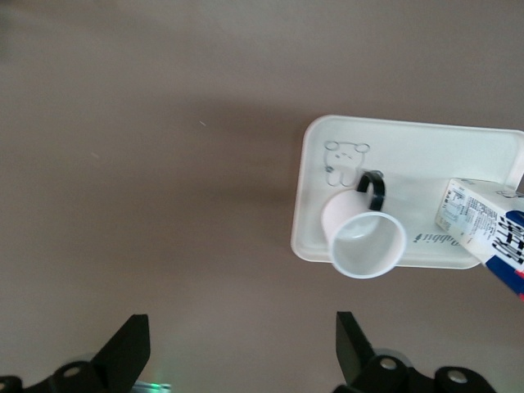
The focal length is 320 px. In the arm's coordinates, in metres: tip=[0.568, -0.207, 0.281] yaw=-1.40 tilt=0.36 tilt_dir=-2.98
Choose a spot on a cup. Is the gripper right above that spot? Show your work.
Cup: pixel (366, 237)
Going straight down, the gripper lands at: (255, 153)
Offset right in the image ~ 0.161 m
Offset up in the image ~ -0.133 m
Image right, in the arm's axes = (cos(yaw), sin(yaw)) = (cos(-1.40), sin(-1.40)) = (0.170, -0.985)
Image up, in the arm's axes = (-sin(yaw), cos(yaw)) = (0.985, 0.170)
Move = offset right * image right + offset up * image up = 0.161 * (0.170, -0.985) + (-0.133) * (0.985, 0.170) = (-0.104, -0.181) m
Goal = tip + move = (0.568, -0.207) + (-0.104, -0.181) = (0.464, -0.388) m
Distance to move = sqrt((-0.104)**2 + (-0.181)**2) = 0.209 m
Lined up (within 0.02 m)? 0.209 >= 0.02, so no
